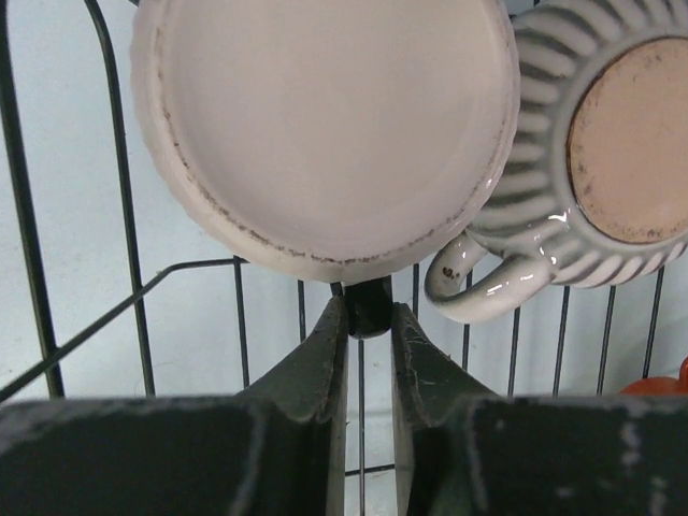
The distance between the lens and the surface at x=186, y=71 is 94 mm.
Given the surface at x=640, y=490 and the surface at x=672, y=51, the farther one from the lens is the surface at x=672, y=51.
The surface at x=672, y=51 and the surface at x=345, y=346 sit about 119 mm from each other.
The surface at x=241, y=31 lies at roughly 95 mm from the camera.
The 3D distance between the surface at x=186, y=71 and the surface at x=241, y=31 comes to 14 mm.
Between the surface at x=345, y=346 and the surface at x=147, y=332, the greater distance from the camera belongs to the surface at x=147, y=332.
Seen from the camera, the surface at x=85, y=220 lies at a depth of 211 mm.
